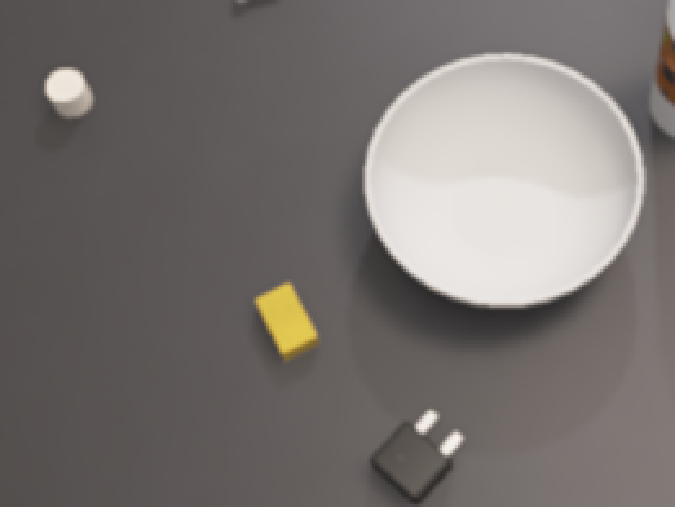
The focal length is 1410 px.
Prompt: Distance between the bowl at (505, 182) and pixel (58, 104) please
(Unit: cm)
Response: 32.8

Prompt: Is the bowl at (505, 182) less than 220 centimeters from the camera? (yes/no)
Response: yes

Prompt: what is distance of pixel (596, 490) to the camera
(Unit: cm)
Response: 90.5

